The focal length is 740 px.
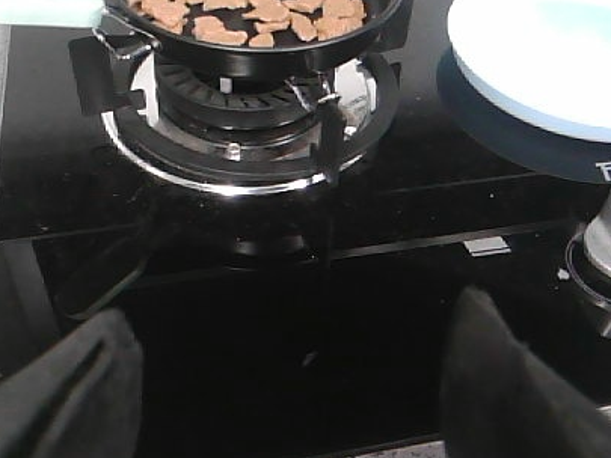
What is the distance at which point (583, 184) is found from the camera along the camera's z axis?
430 mm

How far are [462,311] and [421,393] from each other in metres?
0.23

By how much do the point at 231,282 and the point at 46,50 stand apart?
0.24 metres

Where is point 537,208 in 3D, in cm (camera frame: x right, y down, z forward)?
(13.0, -1.1, 41.4)

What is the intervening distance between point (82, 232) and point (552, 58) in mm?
334

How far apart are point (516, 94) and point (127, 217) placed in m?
0.24

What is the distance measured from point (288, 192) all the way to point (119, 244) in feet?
0.32

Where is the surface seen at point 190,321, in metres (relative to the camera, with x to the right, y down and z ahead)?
(-0.054, 0.044, 0.354)

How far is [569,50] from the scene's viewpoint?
516 millimetres

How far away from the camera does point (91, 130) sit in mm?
444

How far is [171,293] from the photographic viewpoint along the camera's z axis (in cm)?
36.5

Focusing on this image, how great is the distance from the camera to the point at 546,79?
19.40 inches

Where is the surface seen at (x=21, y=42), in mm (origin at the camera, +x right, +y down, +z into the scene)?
(-194, -127, 504)

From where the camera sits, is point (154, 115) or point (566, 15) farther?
point (566, 15)

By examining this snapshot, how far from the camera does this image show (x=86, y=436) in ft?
0.31

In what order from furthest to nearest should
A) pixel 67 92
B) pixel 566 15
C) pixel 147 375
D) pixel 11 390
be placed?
pixel 566 15 → pixel 67 92 → pixel 147 375 → pixel 11 390

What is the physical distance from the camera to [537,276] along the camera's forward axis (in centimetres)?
38.2

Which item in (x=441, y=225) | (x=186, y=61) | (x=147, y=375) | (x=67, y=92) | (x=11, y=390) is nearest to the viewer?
(x=11, y=390)

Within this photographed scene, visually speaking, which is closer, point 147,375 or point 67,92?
point 147,375

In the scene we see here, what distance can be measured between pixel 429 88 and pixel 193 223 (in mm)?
192

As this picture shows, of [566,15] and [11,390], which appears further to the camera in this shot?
[566,15]

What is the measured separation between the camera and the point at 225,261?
380 mm

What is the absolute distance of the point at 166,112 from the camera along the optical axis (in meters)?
0.43
